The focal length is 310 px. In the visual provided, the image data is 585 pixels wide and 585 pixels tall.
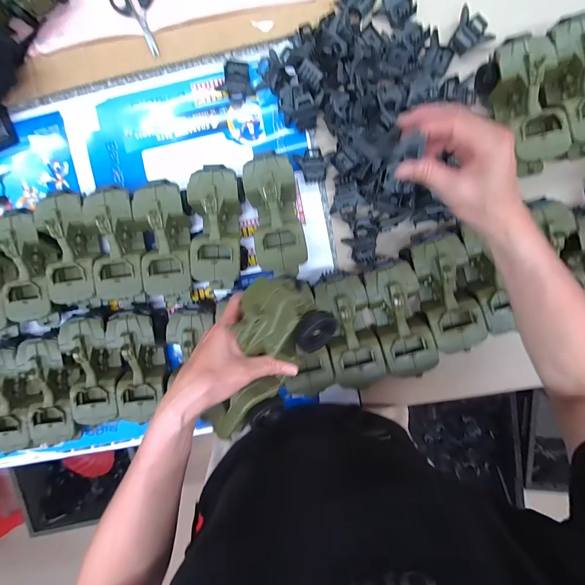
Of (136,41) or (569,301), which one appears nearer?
(569,301)

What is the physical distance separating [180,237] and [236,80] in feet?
0.91

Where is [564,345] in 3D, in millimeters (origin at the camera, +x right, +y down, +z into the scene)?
(256, 50, 291)

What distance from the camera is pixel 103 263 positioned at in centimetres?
49.5

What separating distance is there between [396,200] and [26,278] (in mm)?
610

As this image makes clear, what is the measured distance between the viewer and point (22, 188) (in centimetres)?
56.0

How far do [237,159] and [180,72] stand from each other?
0.17 m

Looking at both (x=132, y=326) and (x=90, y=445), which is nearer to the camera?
(x=132, y=326)

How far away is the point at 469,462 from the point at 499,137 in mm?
1130

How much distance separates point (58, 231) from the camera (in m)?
0.48

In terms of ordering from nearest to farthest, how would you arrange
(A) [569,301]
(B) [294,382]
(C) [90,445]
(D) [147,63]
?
(A) [569,301] → (B) [294,382] → (D) [147,63] → (C) [90,445]

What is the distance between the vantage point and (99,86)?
540 millimetres

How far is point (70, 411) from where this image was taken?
507 mm

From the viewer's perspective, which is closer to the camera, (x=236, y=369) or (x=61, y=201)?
(x=236, y=369)

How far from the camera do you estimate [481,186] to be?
0.852 feet

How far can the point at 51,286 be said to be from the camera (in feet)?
1.63

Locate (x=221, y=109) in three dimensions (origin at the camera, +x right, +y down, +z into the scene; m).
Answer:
(-0.123, -0.316, 0.532)

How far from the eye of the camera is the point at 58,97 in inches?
21.49

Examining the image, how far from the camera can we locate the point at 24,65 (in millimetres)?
533

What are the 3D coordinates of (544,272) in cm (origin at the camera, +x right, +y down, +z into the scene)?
(22.7, -1.8, 27.8)

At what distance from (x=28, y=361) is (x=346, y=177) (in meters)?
0.59

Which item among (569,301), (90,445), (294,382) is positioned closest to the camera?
(569,301)

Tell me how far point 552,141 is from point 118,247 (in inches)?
26.47
